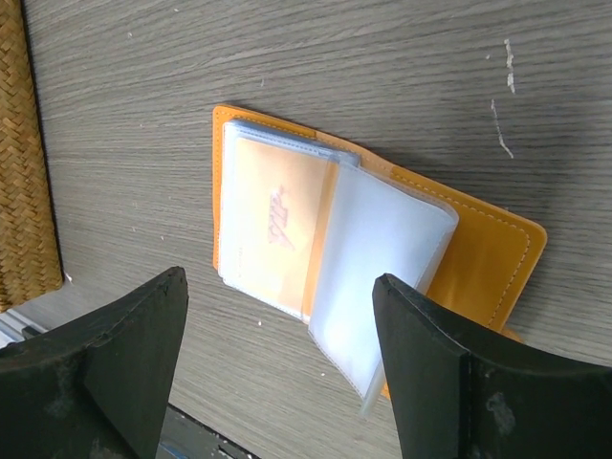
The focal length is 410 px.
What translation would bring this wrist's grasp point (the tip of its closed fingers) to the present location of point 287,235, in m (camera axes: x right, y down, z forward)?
(0.000, -0.014, 0.053)

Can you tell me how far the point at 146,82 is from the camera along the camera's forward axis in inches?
9.57

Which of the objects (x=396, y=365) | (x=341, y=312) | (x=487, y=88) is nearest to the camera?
(x=396, y=365)

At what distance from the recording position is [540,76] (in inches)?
5.24

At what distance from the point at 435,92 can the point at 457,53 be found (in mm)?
15

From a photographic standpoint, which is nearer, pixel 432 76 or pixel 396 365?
pixel 396 365

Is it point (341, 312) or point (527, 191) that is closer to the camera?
point (527, 191)

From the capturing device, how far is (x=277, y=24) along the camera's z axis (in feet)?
0.591

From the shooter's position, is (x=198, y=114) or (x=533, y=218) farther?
(x=198, y=114)

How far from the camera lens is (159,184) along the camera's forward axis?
0.887 ft

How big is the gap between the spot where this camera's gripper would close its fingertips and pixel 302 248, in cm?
5.2

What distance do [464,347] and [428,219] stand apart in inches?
2.91

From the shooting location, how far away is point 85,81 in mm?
281

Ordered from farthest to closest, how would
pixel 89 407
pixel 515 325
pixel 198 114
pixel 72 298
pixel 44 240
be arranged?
pixel 72 298 → pixel 44 240 → pixel 198 114 → pixel 515 325 → pixel 89 407

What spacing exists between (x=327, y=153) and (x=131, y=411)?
0.122m

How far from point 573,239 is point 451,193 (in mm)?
43

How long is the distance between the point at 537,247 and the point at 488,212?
19 millimetres

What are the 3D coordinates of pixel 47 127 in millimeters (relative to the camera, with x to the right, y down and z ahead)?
(-217, -86, 336)

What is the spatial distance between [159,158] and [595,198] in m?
0.228

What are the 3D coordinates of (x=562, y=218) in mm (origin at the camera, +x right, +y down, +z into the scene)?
(87, -4, 143)

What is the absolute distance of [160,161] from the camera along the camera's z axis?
0.261 meters

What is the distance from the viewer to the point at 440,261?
0.150 meters

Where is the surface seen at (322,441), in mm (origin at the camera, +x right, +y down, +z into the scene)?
(10, 135, 262)

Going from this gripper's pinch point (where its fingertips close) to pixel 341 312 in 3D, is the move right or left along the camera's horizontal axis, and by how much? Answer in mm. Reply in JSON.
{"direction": "right", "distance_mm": 26}

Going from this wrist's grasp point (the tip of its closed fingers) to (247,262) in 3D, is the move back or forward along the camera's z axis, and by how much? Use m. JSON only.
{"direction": "forward", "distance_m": 0.075}

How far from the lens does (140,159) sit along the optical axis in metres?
0.273

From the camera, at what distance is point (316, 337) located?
20.6cm
